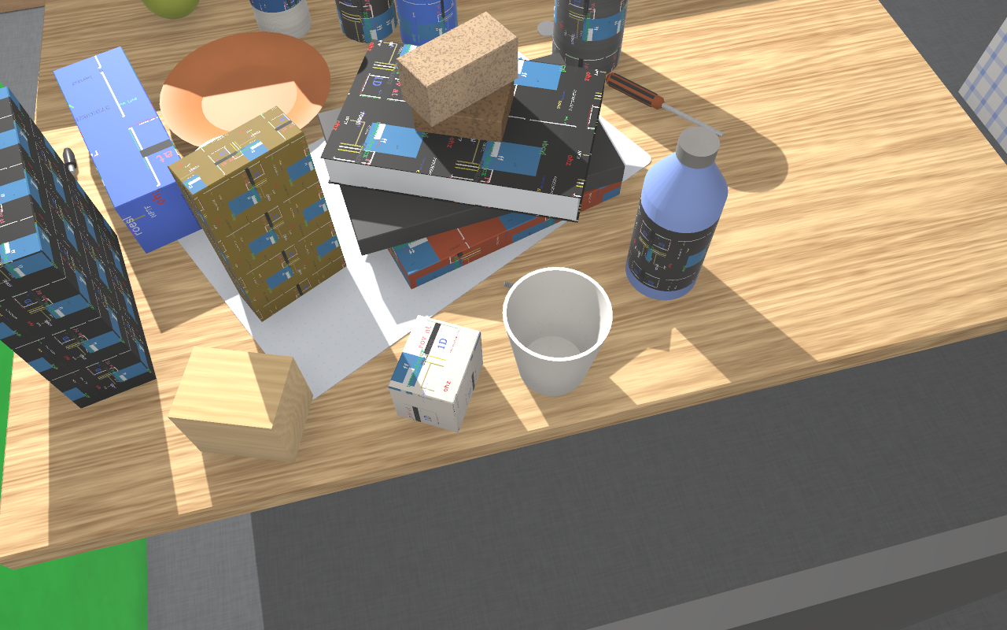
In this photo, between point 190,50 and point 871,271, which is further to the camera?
point 190,50

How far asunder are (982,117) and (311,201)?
169.9 centimetres

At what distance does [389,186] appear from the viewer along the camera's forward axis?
690 mm

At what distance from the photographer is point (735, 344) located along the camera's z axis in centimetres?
66.6

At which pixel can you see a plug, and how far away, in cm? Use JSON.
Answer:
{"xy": [69, 160], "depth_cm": 77.0}

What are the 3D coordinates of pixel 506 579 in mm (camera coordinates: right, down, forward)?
(4, 425, 1235)

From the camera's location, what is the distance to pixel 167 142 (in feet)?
2.300

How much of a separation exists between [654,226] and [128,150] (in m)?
0.475

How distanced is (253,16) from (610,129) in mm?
444

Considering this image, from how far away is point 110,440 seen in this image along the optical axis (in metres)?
0.626

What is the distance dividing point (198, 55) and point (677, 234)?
0.570m

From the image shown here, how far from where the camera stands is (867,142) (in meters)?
0.786

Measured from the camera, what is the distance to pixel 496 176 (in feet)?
2.165

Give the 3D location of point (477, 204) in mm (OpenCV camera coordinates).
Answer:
(-24, -99, 686)

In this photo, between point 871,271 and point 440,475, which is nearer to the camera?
point 871,271

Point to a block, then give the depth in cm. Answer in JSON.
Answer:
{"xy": [242, 404], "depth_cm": 56.4}

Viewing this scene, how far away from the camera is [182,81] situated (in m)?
0.822

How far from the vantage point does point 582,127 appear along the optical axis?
27.10 inches

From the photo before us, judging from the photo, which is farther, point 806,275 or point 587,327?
point 806,275
